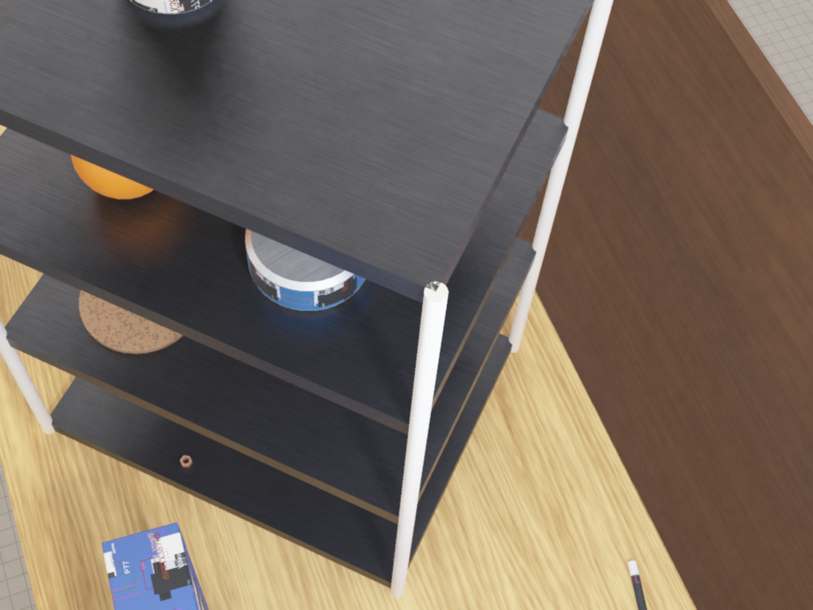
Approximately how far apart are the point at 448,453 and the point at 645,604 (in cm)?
22.8

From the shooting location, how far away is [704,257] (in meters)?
1.249

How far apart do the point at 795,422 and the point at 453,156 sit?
0.647m

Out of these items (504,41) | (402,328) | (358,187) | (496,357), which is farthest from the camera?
(496,357)

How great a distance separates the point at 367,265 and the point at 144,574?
0.362m

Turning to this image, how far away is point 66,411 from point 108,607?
19.5 cm

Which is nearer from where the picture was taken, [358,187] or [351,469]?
[358,187]

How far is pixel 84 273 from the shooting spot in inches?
32.46

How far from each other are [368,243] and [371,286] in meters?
0.193

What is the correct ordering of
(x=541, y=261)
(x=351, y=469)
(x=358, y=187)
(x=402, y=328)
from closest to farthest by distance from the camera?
(x=358, y=187) < (x=402, y=328) < (x=351, y=469) < (x=541, y=261)

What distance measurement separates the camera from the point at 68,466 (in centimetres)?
114.6

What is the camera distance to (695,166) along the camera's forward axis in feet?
3.962

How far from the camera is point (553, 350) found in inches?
48.46

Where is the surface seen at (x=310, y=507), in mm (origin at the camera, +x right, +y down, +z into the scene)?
(-89, 189, 1118)

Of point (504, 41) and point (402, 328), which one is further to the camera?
point (402, 328)

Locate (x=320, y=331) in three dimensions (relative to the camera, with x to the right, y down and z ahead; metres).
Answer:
(-0.058, 0.018, 0.810)

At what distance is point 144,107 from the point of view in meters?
0.675

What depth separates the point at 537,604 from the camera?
1.100m

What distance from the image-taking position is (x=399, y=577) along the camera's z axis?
104.2cm

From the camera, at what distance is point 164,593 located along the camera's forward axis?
0.863 metres

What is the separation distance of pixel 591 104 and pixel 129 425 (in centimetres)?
64.8

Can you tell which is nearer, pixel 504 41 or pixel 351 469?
pixel 504 41

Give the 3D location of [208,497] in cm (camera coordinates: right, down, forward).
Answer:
(-18.5, 18.0, 111.9)
